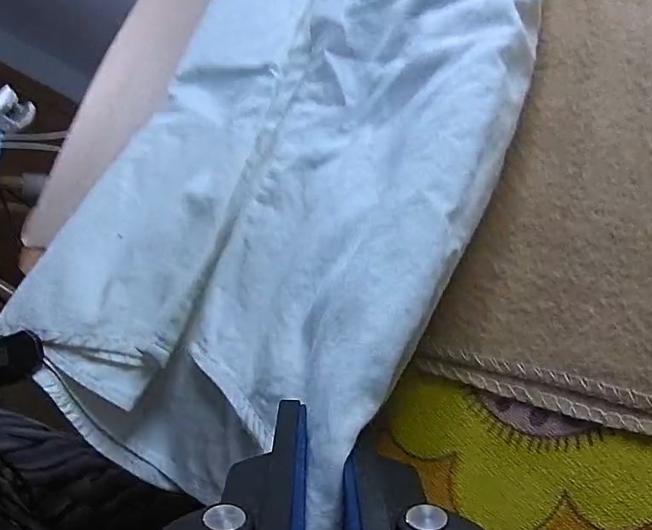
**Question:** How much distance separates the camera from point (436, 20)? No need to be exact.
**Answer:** 6 inches.

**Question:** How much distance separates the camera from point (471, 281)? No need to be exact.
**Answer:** 6 inches.

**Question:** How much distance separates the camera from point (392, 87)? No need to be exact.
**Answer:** 7 inches.

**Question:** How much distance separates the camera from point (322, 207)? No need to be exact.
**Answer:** 7 inches.

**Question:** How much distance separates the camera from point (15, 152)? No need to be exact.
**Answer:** 36 inches.

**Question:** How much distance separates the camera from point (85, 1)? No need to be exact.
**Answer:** 47 inches.

